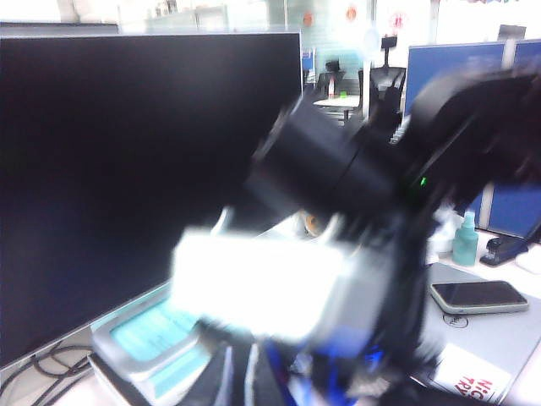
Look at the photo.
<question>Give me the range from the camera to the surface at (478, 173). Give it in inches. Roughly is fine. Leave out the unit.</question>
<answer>8</answer>
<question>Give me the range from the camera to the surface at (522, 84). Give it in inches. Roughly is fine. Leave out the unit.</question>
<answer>7</answer>
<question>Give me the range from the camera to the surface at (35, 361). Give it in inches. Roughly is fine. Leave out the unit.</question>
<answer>22</answer>
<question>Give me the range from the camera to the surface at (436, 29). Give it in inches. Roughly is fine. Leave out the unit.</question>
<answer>149</answer>
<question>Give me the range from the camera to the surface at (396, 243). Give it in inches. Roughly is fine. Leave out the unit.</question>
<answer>8</answer>
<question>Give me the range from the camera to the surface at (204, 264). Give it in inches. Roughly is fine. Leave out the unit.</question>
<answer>5</answer>
